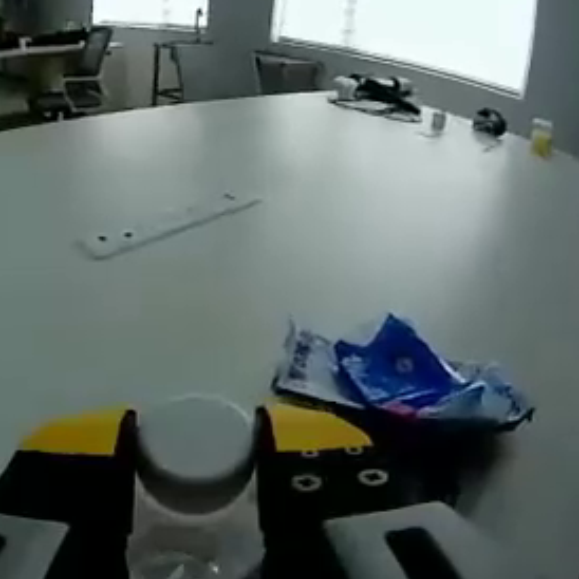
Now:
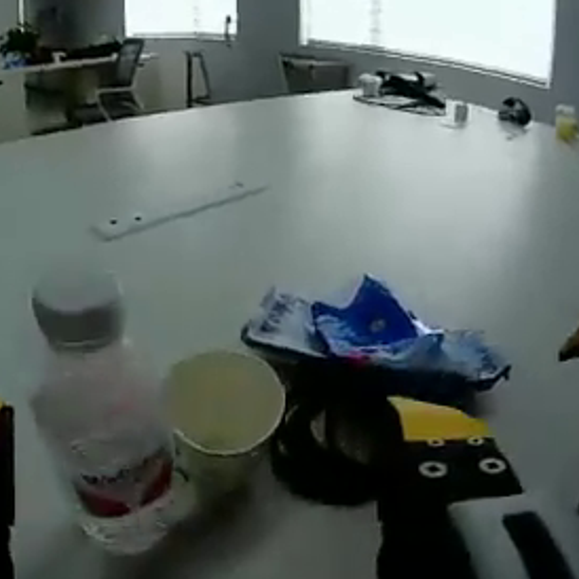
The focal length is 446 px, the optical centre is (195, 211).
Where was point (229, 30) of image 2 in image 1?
[199, 23]
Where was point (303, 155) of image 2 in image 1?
[290, 163]
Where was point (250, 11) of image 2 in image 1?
[223, 5]
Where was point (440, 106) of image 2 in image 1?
[416, 113]
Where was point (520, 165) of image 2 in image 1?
[497, 178]
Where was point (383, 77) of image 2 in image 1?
[358, 80]
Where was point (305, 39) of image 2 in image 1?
[276, 36]
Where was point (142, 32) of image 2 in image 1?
[110, 20]
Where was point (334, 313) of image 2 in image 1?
[358, 353]
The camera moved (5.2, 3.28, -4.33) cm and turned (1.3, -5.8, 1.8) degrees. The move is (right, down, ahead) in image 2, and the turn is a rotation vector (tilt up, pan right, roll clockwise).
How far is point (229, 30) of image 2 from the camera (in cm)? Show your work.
Match in image 1: (199, 23)
Lens distortion: too large to triangulate
Depth ≈ 353.4 cm
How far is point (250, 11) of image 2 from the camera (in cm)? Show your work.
Match in image 1: (223, 5)
Lens distortion: too large to triangulate
Depth ≈ 330.5 cm
